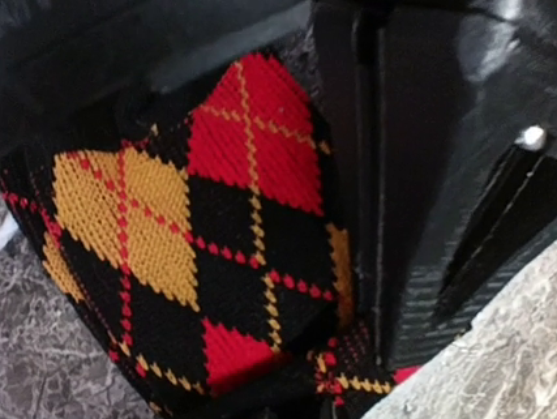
The z-distance from the camera to the spot at (397, 329) is 8.9 cm.
Of the spot at (497, 0) and the spot at (364, 105), the more distant from the viewpoint is the spot at (364, 105).
Of the spot at (0, 285) and the spot at (382, 199), the lower depth value goes to the spot at (382, 199).
The scene depth at the spot at (511, 272) is 9.1 cm.
The camera sees the spot at (438, 329) at a depth of 9.5 cm.
